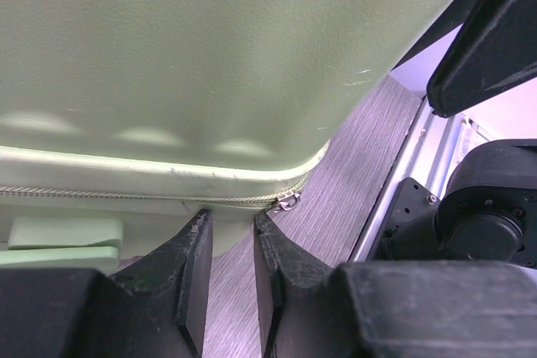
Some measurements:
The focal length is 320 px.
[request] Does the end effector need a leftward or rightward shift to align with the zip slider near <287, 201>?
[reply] Should be right.
